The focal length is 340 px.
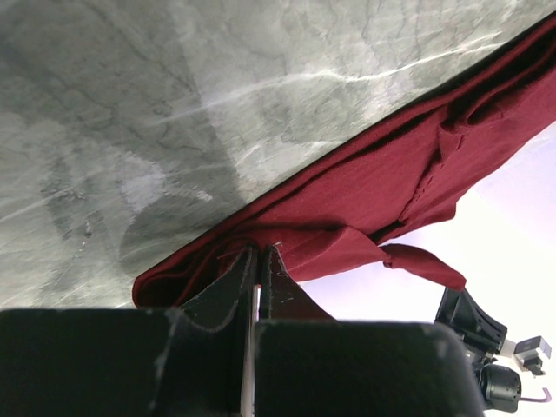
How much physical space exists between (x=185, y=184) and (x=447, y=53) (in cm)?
8.9

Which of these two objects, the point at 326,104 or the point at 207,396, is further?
the point at 326,104

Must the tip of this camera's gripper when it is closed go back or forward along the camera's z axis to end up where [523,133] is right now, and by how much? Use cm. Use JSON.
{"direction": "forward", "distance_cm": 9.7}

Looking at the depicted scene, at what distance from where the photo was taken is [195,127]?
77mm

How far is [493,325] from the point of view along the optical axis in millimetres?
555

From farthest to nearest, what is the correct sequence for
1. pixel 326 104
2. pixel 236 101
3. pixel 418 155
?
pixel 418 155 → pixel 326 104 → pixel 236 101

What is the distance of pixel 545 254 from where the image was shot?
29.50 inches

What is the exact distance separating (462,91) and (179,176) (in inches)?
4.06

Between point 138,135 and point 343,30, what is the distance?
0.05m

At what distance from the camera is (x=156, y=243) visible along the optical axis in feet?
0.42

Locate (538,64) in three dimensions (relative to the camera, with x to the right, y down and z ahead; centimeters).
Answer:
(8.8, -4.9, 11.4)

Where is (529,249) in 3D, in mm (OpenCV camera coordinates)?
(601, 93, 799)

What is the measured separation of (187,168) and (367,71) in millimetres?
55

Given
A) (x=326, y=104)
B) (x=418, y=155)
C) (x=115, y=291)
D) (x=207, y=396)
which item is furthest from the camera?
(x=418, y=155)

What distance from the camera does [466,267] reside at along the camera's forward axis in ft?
2.83

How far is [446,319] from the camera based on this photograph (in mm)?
571

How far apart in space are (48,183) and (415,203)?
14.51 inches

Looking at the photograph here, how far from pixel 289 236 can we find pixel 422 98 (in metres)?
0.10

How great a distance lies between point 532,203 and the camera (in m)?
0.69

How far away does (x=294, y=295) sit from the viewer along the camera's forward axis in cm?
8.8

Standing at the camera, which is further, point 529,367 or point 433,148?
point 529,367

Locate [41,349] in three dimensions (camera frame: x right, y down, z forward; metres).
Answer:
(-0.022, 0.013, 0.031)

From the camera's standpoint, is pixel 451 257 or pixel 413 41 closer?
pixel 413 41

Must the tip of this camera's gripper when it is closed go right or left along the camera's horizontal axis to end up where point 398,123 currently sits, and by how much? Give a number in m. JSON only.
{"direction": "right", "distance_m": 0.053}

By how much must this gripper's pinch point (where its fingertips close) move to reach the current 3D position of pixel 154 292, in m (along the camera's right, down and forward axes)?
(-0.054, 0.022, 0.016)

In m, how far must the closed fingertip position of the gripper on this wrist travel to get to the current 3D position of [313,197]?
0.04

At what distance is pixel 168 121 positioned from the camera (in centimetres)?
7.1
